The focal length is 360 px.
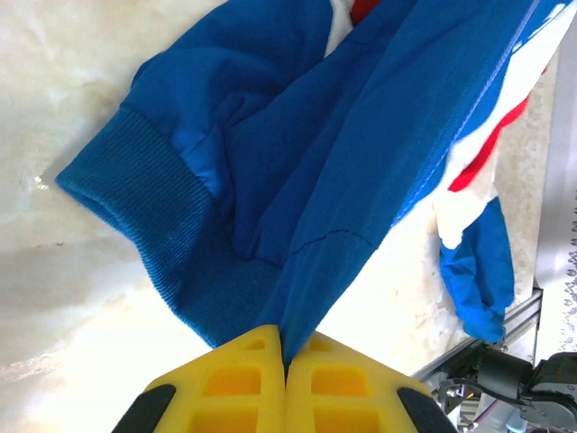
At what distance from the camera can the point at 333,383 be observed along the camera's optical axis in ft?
0.242

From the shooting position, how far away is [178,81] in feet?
0.586

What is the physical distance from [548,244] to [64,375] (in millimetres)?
818

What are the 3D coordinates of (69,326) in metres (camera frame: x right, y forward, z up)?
(-0.105, 0.174, -0.053)

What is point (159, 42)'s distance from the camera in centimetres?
18.6

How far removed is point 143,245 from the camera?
0.174 meters

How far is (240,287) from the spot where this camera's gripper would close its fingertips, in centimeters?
10.2

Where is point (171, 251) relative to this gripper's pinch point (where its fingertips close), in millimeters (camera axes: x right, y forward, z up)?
(-58, 89, 18)

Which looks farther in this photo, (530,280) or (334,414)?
(530,280)

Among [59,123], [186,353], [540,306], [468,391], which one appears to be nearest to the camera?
[59,123]

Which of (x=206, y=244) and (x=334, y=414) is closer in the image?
(x=334, y=414)

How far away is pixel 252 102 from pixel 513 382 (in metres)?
0.482

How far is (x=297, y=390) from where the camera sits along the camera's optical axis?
0.064 m

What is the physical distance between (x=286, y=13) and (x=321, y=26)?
29 mm

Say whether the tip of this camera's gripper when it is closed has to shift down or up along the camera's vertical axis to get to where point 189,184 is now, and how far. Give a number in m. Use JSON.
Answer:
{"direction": "up", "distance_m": 0.053}

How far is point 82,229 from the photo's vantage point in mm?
173

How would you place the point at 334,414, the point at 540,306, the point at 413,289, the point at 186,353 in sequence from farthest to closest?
the point at 540,306 > the point at 413,289 > the point at 186,353 > the point at 334,414

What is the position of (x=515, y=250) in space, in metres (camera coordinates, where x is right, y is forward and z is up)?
(0.385, 0.581, -0.051)

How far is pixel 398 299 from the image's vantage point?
363mm

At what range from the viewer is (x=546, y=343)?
70.9cm

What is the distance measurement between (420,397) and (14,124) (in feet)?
0.597

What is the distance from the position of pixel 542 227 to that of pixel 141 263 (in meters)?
0.762

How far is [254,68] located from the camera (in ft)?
0.679

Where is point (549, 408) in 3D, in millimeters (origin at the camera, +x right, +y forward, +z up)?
(310, 408, -219)

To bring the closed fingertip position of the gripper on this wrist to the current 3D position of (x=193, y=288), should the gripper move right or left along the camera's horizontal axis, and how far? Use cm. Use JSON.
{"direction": "left", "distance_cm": 4.9}

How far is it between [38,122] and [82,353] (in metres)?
0.114

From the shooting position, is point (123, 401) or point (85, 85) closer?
point (85, 85)
